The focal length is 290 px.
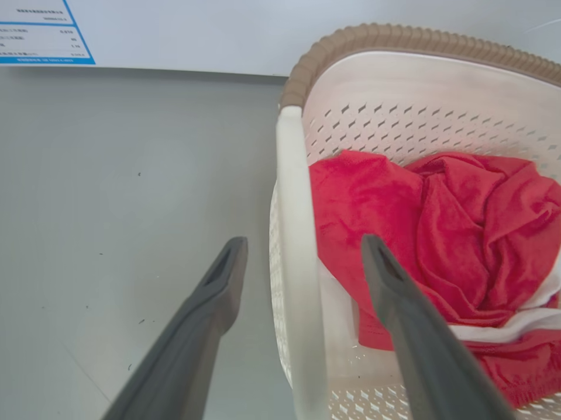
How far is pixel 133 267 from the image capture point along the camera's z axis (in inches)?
9.97

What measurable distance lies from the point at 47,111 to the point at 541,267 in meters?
0.445

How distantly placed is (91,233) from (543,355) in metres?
0.366

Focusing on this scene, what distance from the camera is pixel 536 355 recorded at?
18.0 centimetres

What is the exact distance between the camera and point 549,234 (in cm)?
20.6

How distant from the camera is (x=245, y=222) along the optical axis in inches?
10.96

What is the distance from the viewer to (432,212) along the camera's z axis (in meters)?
0.244

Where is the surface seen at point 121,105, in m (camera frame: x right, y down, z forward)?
(-0.153, -0.101, 0.292)

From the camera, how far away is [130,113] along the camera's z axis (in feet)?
0.957

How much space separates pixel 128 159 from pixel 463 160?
315mm

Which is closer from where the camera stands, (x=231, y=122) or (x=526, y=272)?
(x=526, y=272)

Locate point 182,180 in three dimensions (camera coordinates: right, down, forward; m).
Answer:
(-0.092, -0.028, 0.282)

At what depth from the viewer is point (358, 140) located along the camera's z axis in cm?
25.0

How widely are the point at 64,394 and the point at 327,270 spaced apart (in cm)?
22.2

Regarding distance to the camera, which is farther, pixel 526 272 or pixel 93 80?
pixel 93 80

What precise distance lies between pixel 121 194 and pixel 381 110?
234 millimetres

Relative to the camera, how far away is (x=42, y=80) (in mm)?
284

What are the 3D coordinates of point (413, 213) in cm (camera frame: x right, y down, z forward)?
(12.5, 0.3, 26.0)

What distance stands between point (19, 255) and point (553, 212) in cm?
44.0

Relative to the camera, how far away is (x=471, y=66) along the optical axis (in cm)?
19.5
